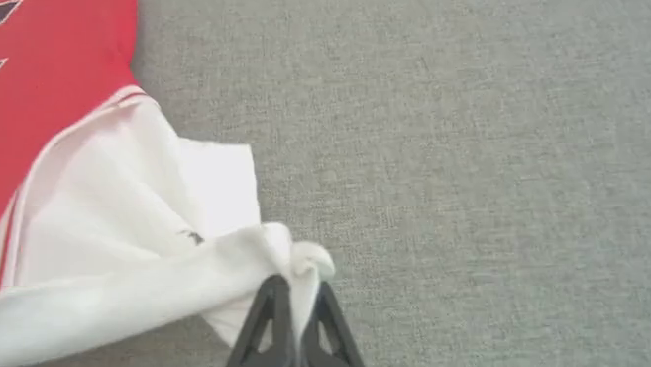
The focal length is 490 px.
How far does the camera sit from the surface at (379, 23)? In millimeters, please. approx. 239 millimeters
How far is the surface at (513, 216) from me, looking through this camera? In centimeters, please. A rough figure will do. approx. 18 centimeters
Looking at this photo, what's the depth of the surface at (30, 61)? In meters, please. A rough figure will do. approx. 0.24 meters
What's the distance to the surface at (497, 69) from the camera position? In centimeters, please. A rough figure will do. approx. 22 centimeters
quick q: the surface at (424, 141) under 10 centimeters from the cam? no
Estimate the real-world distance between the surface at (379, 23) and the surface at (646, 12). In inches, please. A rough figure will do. approx. 4 inches
